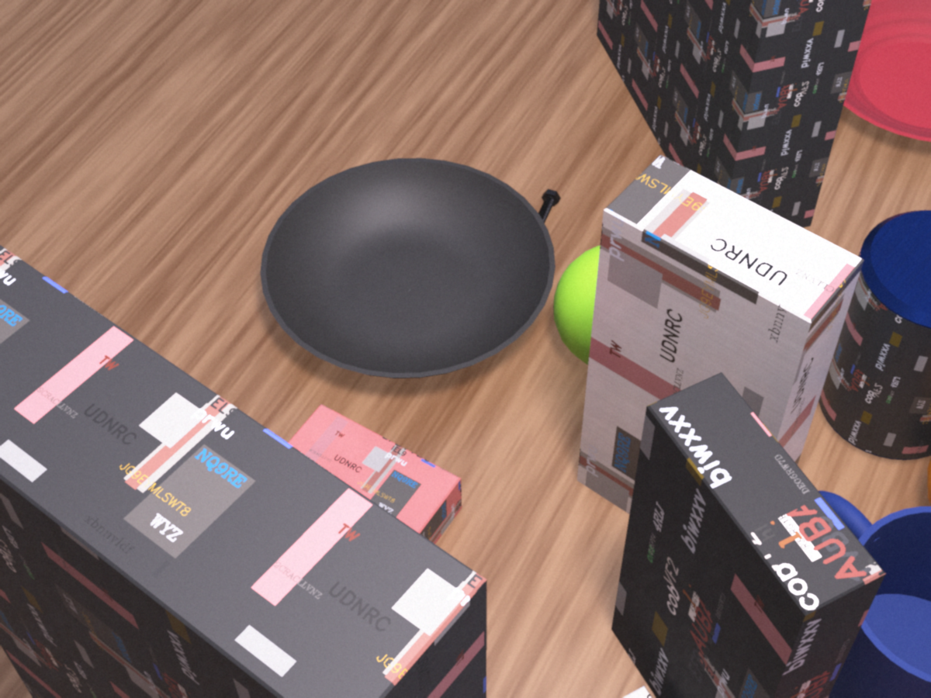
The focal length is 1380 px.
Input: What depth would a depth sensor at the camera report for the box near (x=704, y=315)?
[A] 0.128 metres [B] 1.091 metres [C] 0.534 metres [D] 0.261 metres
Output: C
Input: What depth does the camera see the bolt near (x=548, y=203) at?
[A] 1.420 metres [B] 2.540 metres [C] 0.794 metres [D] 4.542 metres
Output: C
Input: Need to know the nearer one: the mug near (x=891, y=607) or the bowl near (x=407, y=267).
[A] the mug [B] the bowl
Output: A
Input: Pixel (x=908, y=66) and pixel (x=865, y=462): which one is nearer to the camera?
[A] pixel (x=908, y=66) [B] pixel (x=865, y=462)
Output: B
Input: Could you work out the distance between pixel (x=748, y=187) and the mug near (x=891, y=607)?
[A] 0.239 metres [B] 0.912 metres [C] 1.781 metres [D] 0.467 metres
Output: A
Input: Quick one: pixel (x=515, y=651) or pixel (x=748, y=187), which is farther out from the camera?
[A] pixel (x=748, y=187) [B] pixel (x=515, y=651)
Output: A
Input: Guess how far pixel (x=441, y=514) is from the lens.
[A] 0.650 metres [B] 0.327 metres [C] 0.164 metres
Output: A
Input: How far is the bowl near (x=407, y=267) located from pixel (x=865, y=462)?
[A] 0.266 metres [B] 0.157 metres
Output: A
